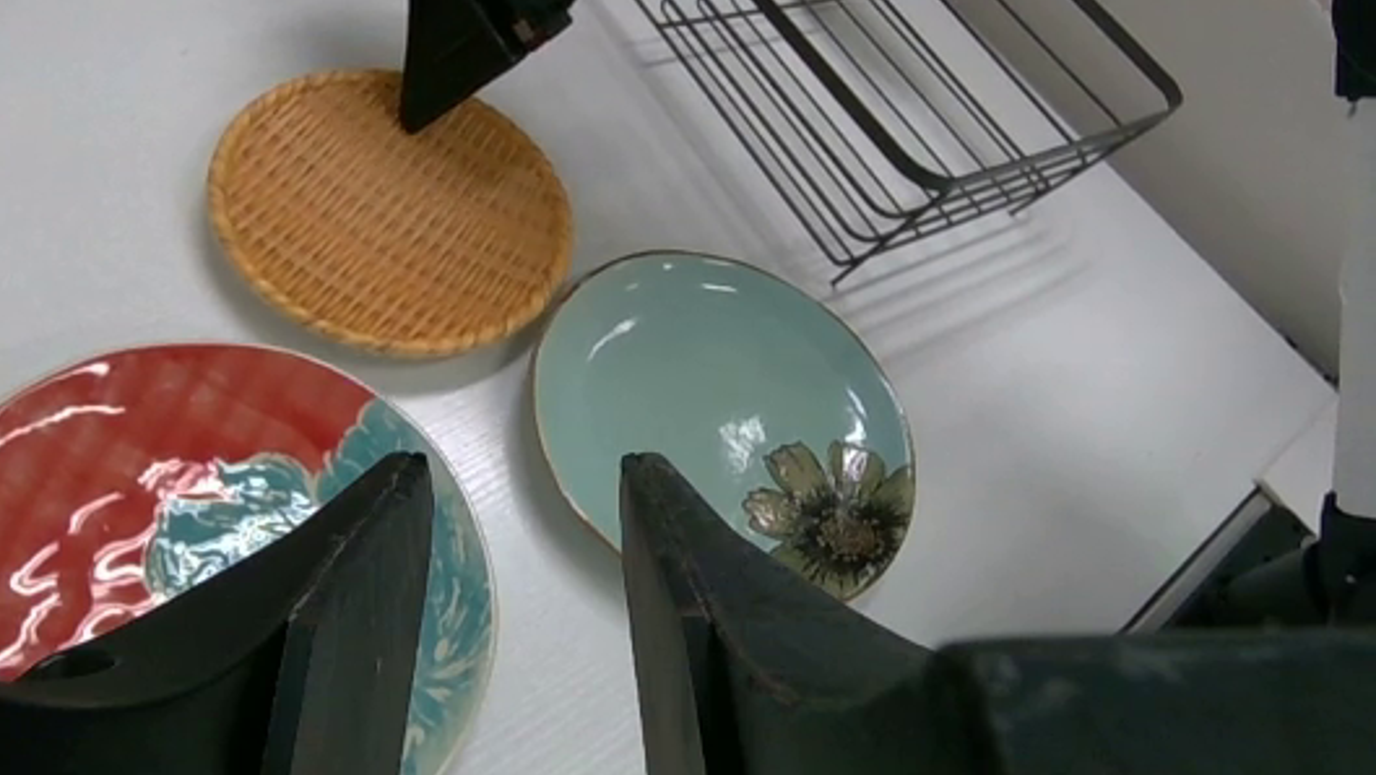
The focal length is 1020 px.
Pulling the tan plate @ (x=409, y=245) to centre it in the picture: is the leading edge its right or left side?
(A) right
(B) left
A
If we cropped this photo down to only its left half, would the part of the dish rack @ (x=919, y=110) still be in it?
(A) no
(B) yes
A
